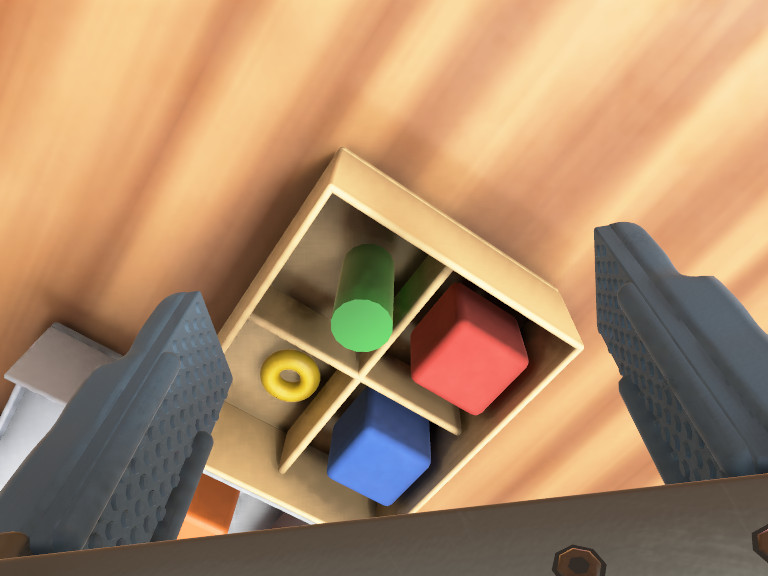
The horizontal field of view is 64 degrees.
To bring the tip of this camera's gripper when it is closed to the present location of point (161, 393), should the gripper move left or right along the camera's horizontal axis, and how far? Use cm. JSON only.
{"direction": "left", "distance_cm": 4.7}

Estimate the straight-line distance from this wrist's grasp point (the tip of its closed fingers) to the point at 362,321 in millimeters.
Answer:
83

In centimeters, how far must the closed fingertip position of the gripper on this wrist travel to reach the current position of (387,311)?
7.9

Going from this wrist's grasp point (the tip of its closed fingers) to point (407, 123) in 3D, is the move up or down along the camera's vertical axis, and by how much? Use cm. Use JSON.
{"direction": "up", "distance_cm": 7.3}

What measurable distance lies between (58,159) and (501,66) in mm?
190

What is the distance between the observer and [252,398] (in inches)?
12.52

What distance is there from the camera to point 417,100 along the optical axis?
0.25 metres

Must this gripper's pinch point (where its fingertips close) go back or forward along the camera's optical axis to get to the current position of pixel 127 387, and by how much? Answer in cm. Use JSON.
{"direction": "back", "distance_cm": 3.5}

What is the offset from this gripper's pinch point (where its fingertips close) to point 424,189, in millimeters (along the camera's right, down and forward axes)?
(14, -48, 113)

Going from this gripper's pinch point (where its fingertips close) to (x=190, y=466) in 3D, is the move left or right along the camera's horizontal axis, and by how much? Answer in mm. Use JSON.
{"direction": "left", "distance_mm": 45}

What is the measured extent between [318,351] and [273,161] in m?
0.08

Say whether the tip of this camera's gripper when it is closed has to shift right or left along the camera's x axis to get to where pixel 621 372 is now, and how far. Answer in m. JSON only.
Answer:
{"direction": "right", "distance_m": 0.048}

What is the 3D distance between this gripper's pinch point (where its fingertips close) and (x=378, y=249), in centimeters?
12.0

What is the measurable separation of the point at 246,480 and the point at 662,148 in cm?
23.5

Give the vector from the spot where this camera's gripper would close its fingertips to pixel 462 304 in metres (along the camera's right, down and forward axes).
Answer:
(0.029, 0.002, 0.108)

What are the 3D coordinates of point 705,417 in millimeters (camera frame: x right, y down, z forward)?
(44, 18, 85)

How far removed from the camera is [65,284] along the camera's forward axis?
0.29 metres

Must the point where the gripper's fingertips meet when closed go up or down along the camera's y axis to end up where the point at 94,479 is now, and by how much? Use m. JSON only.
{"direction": "down", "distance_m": 0.025}

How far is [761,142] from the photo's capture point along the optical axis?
252 mm

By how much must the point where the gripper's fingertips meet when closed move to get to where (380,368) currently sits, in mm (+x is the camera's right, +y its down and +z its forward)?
(-6, 32, 132)
